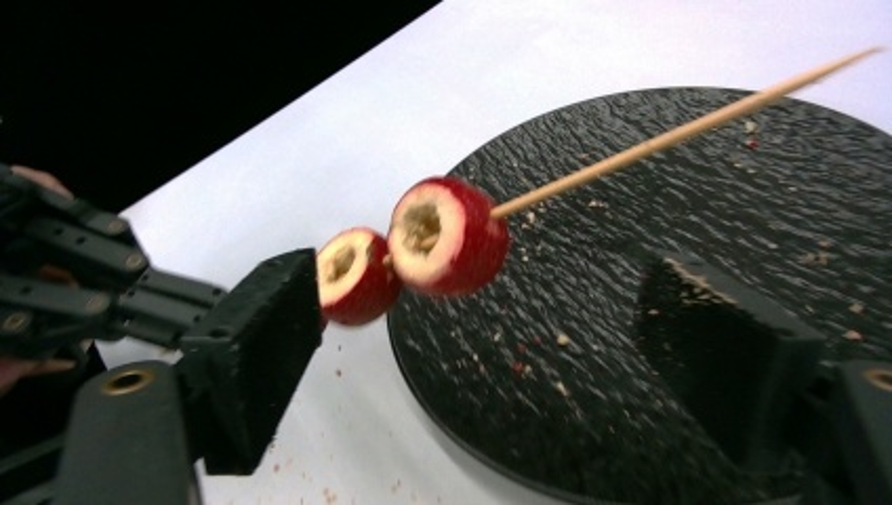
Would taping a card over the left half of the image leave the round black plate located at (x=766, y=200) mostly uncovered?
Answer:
yes
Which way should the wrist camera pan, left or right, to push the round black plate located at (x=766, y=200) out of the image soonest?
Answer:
left
